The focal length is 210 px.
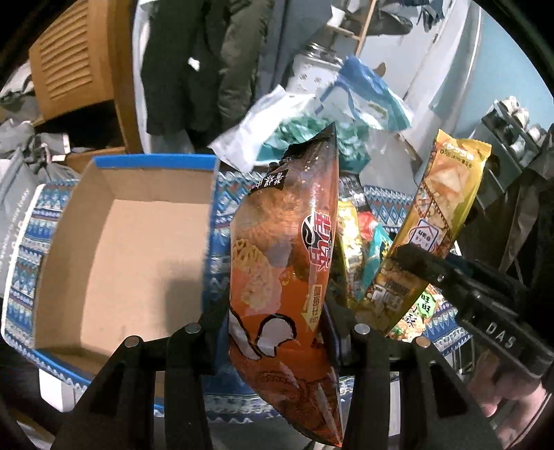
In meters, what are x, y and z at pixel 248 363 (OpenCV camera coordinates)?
(-0.013, 0.060, 0.083)

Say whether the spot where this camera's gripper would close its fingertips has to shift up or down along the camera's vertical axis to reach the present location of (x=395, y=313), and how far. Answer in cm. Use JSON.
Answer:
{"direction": "down", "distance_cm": 3.0}

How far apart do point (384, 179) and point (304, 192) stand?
50.15 inches

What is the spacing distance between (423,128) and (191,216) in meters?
1.82

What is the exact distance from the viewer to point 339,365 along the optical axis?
6.4 cm

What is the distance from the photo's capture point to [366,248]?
1.054 feet

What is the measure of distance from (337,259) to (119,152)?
78.2 centimetres

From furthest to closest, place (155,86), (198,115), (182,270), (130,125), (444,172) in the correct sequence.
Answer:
(130,125) > (198,115) > (155,86) > (182,270) > (444,172)

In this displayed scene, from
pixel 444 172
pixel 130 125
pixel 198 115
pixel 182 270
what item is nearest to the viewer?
pixel 444 172

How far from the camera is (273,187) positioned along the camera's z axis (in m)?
0.09

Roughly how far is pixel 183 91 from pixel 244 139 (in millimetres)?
213

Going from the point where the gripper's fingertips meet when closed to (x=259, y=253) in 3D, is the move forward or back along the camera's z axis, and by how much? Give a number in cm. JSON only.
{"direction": "back", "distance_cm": 4.2}

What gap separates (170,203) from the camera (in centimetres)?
33.8

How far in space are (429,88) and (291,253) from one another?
194.2 centimetres

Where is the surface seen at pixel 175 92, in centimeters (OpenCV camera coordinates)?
(-24.6, -34.4, 39.4)

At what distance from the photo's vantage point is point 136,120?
553mm

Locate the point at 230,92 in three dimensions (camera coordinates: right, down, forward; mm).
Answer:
(-105, -326, 409)

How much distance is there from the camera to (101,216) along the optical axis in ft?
0.91

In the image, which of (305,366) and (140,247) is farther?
(140,247)

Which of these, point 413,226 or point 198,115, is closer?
point 413,226

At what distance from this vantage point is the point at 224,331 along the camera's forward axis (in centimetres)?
8.2

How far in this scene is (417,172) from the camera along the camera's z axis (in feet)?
3.96

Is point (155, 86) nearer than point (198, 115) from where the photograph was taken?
Yes

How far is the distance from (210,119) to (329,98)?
32.7 centimetres

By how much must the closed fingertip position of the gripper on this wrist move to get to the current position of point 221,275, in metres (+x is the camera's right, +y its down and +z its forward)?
(-0.078, 0.026, 0.164)

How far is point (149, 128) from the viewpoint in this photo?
441mm

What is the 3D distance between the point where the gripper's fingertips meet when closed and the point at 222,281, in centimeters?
18.0
